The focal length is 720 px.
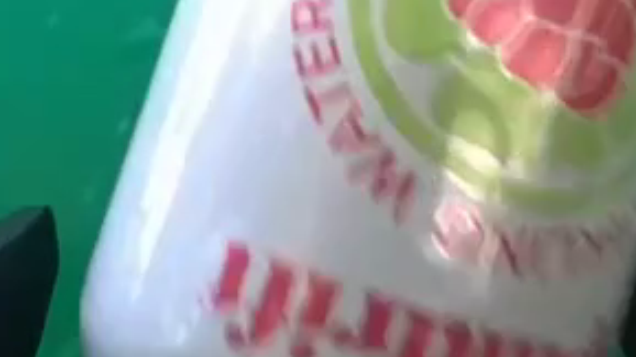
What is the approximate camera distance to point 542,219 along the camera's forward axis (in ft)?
0.221

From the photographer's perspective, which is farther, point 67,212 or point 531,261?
point 67,212

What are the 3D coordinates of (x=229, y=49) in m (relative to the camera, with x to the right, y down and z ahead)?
(-0.009, -0.013, 0.069)

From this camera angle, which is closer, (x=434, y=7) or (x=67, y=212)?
(x=434, y=7)

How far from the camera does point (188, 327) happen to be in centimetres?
6.7

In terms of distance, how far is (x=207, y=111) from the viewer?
0.228 ft

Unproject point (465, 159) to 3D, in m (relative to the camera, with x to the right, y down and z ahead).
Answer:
(0.013, -0.002, 0.065)

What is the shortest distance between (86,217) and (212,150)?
87 mm

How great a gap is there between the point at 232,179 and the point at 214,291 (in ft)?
0.034

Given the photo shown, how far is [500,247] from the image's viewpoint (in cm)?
6.6

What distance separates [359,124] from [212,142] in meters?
0.015

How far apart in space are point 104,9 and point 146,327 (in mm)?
99

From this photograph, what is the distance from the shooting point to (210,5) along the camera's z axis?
0.072 m

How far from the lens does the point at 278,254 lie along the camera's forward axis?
65 millimetres

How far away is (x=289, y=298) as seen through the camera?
6.5 cm

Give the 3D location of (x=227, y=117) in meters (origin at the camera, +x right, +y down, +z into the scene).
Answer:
(-0.009, -0.006, 0.068)

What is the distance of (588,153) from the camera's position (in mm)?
68

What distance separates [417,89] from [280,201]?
0.016 metres

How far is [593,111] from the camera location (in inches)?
2.65

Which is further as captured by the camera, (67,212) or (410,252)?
(67,212)

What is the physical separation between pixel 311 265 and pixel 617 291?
1.27 inches
